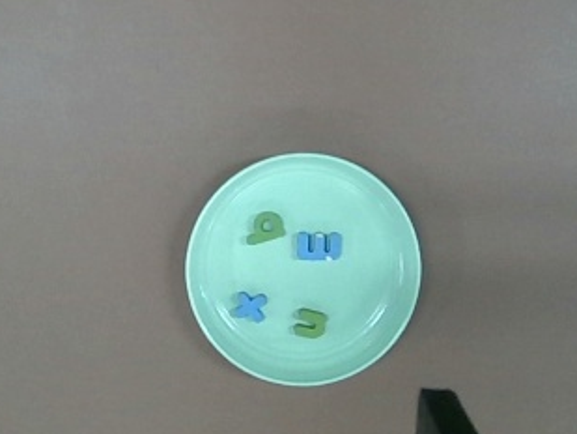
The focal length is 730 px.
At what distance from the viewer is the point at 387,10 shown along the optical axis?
62.6 cm

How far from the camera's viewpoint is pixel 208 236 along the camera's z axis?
2.056 ft

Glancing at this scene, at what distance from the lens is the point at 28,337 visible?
2.098ft

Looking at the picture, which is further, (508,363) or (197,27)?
(508,363)

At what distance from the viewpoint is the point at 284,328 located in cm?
64.8

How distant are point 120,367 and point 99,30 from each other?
297 millimetres

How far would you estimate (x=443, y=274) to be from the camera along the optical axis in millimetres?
659

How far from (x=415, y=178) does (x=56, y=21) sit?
34.3cm

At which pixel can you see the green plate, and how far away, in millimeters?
(211,260), 633 millimeters

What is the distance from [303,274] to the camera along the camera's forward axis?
2.111ft

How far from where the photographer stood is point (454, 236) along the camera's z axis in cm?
65.5

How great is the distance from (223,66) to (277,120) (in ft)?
0.219

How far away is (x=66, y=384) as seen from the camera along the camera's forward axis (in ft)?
2.123

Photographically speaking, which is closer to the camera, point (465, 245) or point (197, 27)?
point (197, 27)

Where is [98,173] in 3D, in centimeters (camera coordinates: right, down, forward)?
(-16.7, -3.9, 62.5)

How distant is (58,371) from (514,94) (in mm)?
472

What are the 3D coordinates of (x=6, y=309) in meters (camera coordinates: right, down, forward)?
(-0.250, 0.082, 0.635)
